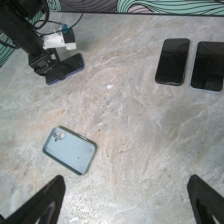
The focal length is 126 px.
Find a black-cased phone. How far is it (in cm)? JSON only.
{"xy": [172, 61], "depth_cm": 35.6}
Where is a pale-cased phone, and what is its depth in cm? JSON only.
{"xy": [208, 66], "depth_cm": 32.5}
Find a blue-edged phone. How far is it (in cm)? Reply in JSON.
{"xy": [74, 62], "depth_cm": 45.4}
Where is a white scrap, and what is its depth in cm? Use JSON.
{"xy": [109, 86], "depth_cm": 38.7}
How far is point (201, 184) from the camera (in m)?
0.083
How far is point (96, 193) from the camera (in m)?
0.282
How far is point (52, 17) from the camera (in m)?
0.637
